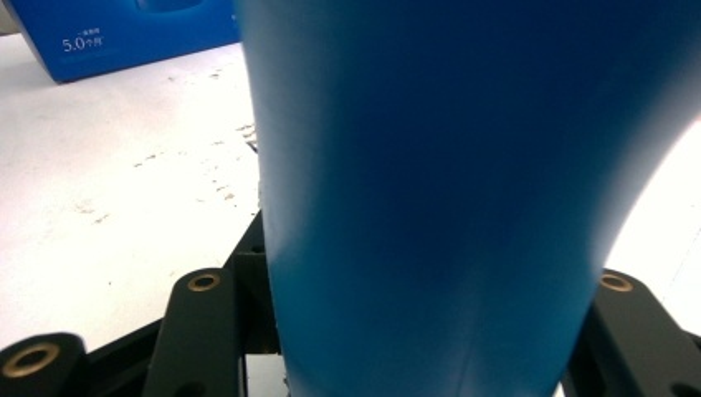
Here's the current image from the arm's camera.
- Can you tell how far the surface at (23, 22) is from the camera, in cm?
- 30.1 centimeters or so.
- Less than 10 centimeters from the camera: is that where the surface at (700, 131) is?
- no
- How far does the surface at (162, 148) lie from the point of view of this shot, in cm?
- That's 24.9 centimeters.
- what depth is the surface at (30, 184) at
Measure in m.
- 0.218 meters from the camera.
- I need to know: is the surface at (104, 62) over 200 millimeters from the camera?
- yes
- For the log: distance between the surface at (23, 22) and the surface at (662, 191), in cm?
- Close to 49.1 centimeters.
